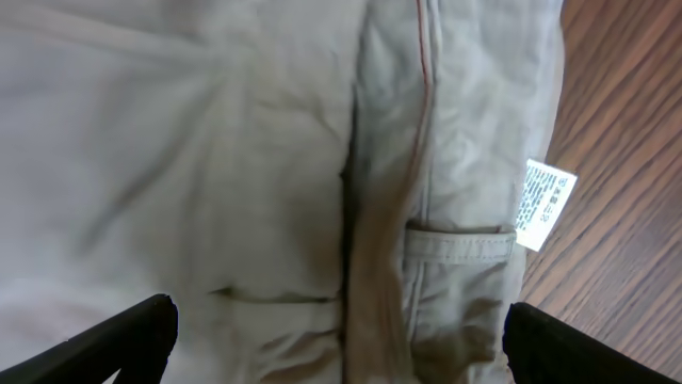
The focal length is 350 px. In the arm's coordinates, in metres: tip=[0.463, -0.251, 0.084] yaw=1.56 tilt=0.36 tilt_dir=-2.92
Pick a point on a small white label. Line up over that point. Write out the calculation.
Small white label: at (548, 182)
Where the gripper would land: (353, 243)
Error right in the picture ≈ 0.096 m
Error up in the picture ≈ 0.031 m
Picture right, in the arm's axes = (cos(yaw), sin(yaw)) = (cos(1.56), sin(1.56)) = (0.011, 1.000)
Picture up, in the arm's axes = (-sin(yaw), cos(yaw)) = (-1.000, 0.011)
Move = error right × picture right + error up × picture up = 0.096 × (0.011, 1.000) + 0.031 × (-1.000, 0.011) = (-0.030, 0.096) m
Goal = tip + move = (0.463, -0.251) + (-0.030, 0.096) = (0.433, -0.155) m
Length of the move = √((-0.030)² + 0.096²) = 0.101 m
Lined up already (within 0.02 m)? 0.101 ≥ 0.02, so no
